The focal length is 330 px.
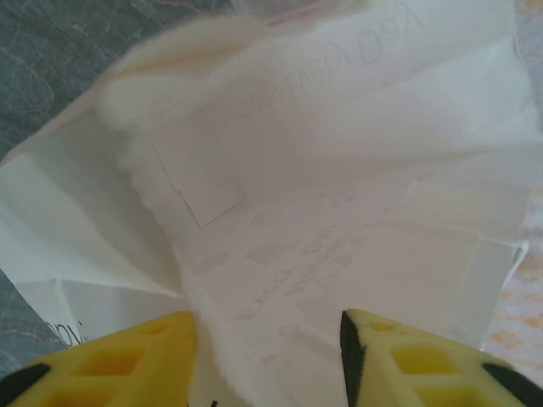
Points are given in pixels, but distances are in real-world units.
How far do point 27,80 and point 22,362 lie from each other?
8.21 inches

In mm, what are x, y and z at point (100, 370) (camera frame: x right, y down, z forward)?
(-37, 36, 73)

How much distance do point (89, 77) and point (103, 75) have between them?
1.2 centimetres

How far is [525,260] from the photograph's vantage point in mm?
469

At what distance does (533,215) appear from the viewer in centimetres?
41.5

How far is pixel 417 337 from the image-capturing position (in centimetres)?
7.2

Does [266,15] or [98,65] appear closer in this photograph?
[98,65]

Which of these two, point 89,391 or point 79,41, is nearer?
point 89,391

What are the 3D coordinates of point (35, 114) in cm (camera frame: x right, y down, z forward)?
(-17.6, -6.8, 25.1)

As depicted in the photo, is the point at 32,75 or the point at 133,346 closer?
the point at 133,346

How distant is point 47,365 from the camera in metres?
0.065

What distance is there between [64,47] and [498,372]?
331 millimetres

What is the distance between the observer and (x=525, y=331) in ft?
1.867

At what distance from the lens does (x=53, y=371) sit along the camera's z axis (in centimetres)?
6.3

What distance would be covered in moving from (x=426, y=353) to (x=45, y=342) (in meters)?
0.281

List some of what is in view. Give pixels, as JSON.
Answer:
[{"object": "white paper bag", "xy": [322, 194]}]

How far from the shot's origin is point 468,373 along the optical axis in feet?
0.200

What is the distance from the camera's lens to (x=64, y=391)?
6.0cm
